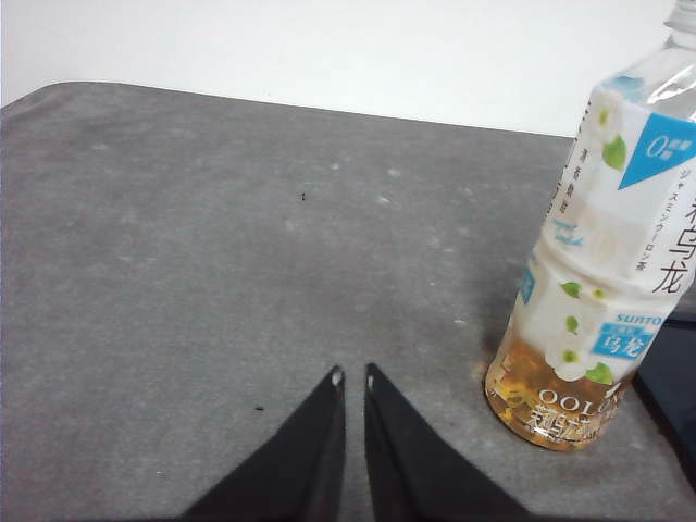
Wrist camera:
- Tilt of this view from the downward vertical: 57°
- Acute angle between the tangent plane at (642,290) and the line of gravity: 17°
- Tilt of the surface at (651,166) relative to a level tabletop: 86°
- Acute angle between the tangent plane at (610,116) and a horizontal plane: 89°
